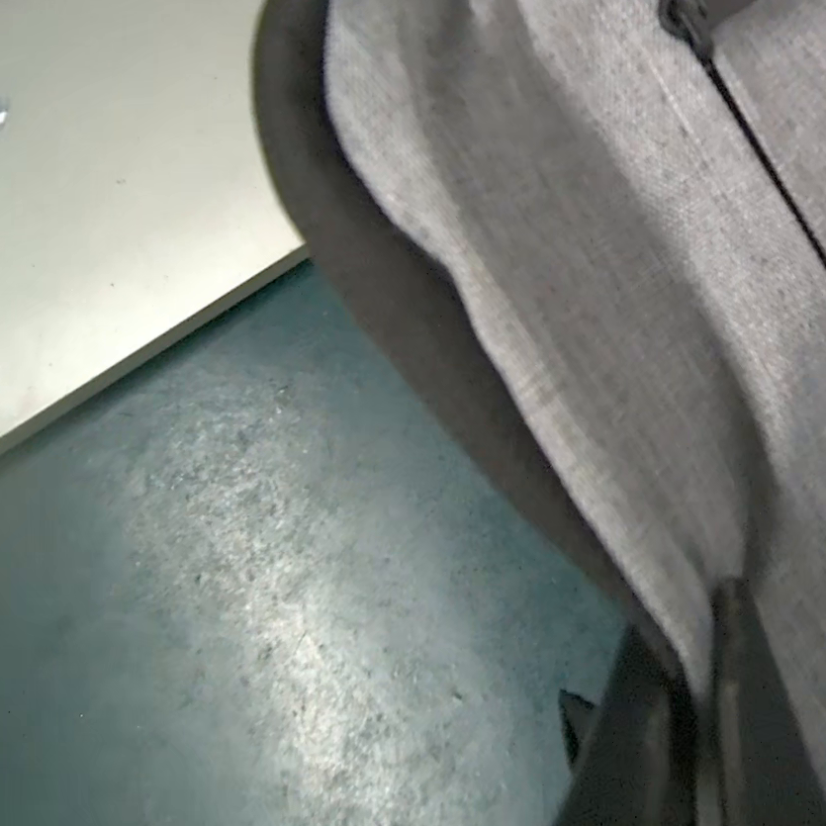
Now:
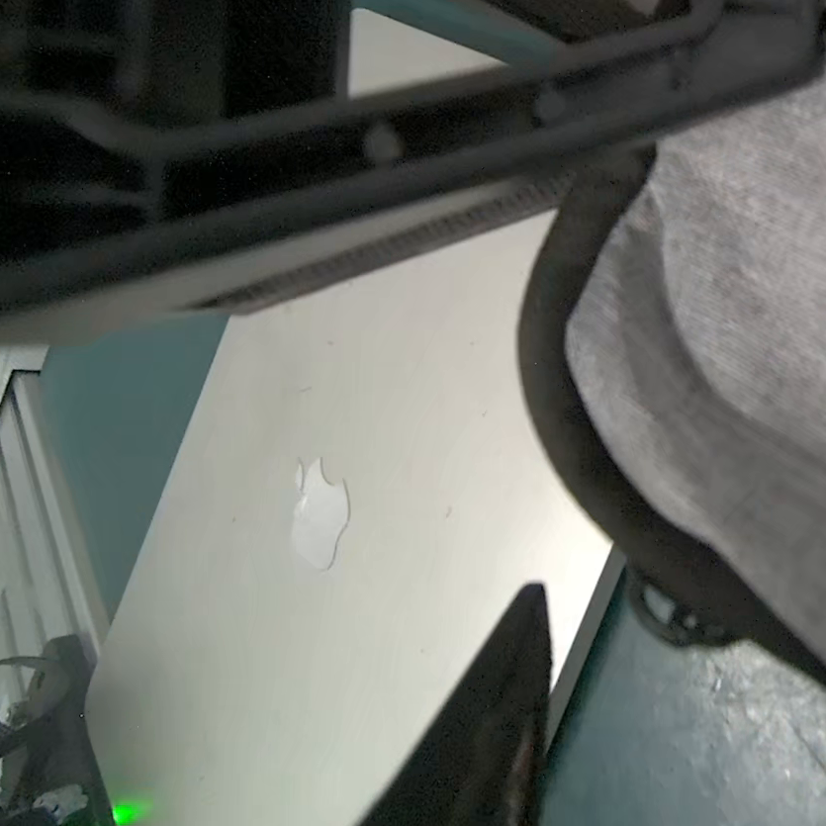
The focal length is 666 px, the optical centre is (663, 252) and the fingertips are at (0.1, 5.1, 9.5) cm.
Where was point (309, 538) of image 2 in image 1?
out of view
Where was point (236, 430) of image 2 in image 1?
out of view
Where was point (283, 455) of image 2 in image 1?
out of view
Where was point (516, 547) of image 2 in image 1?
[176, 236]
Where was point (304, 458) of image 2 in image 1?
out of view
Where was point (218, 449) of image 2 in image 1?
out of view
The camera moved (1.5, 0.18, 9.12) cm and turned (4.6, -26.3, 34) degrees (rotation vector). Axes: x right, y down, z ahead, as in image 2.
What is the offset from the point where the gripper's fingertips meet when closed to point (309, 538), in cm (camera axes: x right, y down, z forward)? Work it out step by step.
Match in image 1: out of view, so can't triangulate
Depth ≈ 23.5 cm
Right of the camera ≈ -12.5 cm
Down from the camera ≈ 9.4 cm
From the fingertips = (right, down, depth) - fingertips = (-12.5, 9.4, 23.5) - (0.1, 5.1, 9.5) = (-12.6, 4.3, 14.0) cm
Between the fingers? no
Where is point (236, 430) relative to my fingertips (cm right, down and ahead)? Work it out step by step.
Match in image 1: out of view, so can't triangulate
Depth ≈ 27.8 cm
Right of the camera ≈ -17.9 cm
Down from the camera ≈ 7.0 cm
From the fingertips = (right, down, depth) - fingertips = (-17.9, 7.0, 27.8) - (0.1, 5.1, 9.5) = (-18.0, 1.9, 18.3) cm
Between the fingers? no
